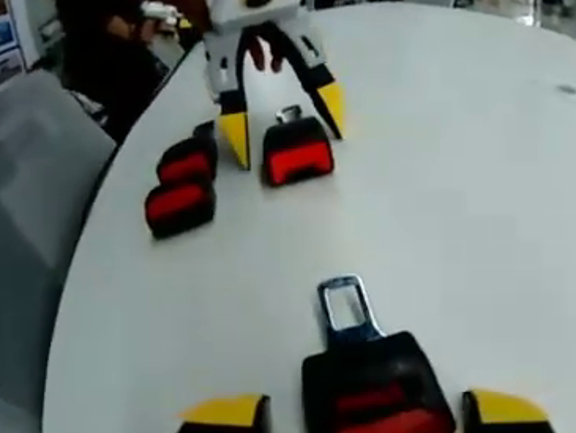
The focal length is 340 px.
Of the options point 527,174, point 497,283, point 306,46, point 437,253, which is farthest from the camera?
point 306,46

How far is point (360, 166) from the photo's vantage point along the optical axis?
249mm

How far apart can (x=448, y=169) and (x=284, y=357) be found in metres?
0.177

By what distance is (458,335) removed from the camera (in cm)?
12.9

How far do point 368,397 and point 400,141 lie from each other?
22.6 centimetres

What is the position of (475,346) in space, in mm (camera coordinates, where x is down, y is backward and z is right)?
(58, -123, 82)

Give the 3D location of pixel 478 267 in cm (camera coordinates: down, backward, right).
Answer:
(2.6, -15.4, 10.0)

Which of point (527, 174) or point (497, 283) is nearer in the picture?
point (497, 283)

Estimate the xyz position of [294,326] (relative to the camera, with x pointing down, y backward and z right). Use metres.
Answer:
(0.053, -0.156, 0.002)

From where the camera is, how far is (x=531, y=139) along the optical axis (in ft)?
0.782

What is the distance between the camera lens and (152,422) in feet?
0.429

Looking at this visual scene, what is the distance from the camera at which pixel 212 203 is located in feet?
0.776

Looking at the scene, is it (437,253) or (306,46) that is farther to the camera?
(306,46)

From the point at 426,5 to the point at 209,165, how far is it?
4.641ft

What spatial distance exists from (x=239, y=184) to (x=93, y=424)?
203mm

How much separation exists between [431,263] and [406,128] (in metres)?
0.164

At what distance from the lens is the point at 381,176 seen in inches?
9.27

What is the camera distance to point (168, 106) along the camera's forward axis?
0.544 meters

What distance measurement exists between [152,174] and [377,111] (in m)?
0.244

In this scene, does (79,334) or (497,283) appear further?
(79,334)

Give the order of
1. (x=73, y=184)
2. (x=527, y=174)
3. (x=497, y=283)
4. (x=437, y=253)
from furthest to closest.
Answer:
(x=73, y=184)
(x=527, y=174)
(x=437, y=253)
(x=497, y=283)

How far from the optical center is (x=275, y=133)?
10.21 inches

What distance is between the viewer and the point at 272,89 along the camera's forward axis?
457 mm
